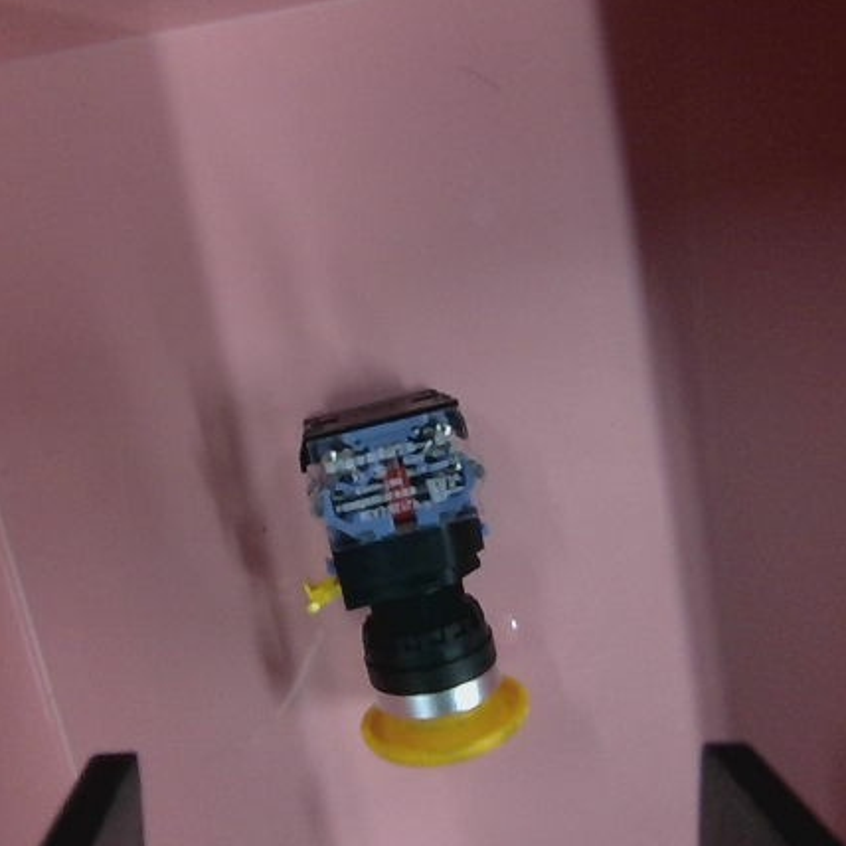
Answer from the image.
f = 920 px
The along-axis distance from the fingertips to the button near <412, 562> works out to three centimetres.
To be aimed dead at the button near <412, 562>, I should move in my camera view up.
